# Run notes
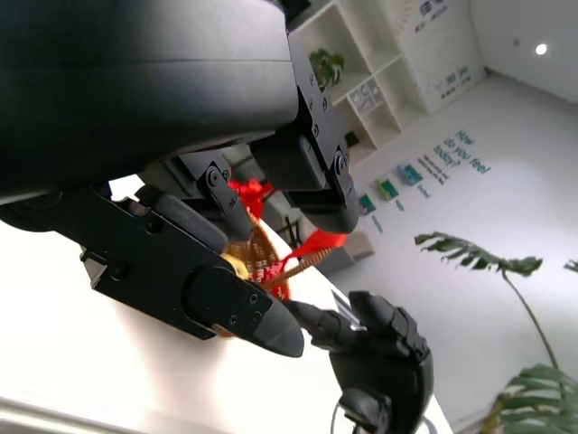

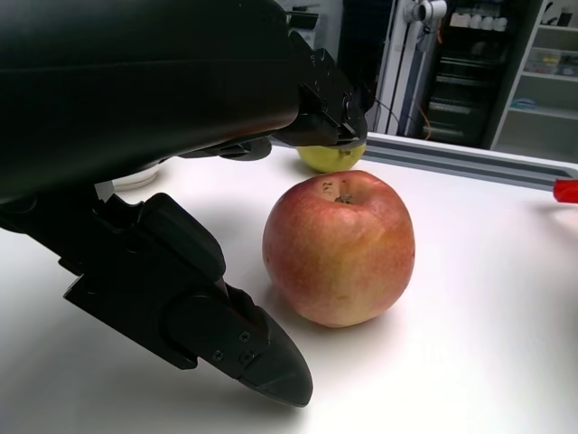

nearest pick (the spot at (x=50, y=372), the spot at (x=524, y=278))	the spot at (x=50, y=372)
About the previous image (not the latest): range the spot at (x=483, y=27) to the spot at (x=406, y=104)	38.5 in
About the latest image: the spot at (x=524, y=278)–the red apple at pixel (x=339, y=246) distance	6.0 in
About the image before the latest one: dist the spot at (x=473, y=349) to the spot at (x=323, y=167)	103.1 in
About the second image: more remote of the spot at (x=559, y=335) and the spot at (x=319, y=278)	the spot at (x=559, y=335)
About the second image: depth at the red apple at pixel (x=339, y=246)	5.0 in
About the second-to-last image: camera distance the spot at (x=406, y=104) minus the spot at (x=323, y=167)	150.2 in
